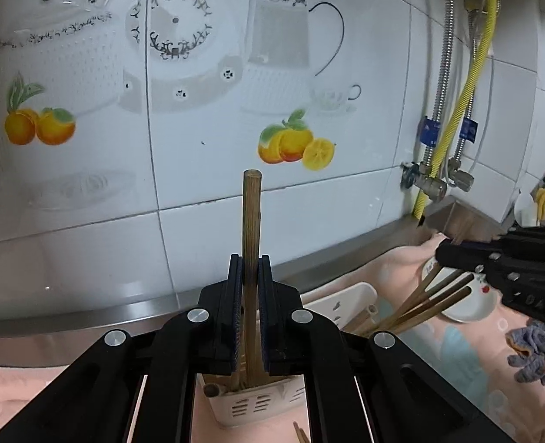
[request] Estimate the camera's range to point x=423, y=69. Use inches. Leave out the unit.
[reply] 12
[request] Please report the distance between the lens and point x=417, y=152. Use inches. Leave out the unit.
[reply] 16
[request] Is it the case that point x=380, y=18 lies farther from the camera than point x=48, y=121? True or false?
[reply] true
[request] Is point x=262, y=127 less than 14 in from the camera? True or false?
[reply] true
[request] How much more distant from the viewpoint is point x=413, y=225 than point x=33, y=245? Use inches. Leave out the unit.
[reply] 11
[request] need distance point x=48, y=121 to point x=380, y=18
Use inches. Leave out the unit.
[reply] 14
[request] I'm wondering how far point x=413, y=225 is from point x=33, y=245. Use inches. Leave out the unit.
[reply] 22
